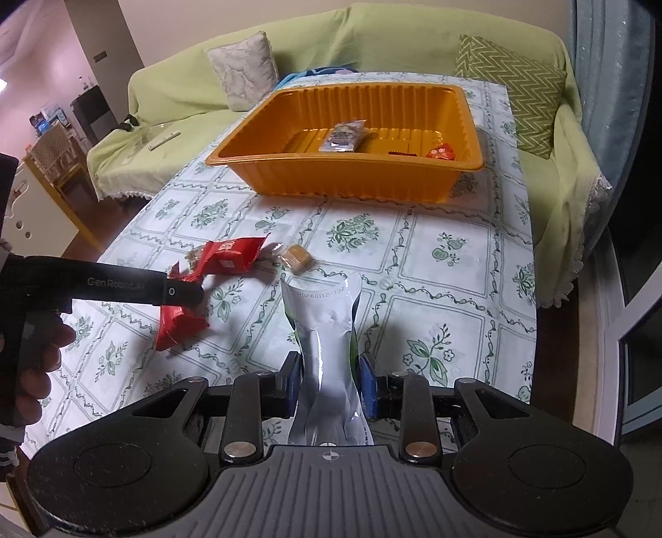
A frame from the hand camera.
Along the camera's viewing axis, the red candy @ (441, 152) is 292 mm out.
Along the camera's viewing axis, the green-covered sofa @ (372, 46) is 996 mm out.
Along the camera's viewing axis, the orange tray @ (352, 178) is 283 mm out.
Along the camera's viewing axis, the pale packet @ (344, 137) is 349 mm out.
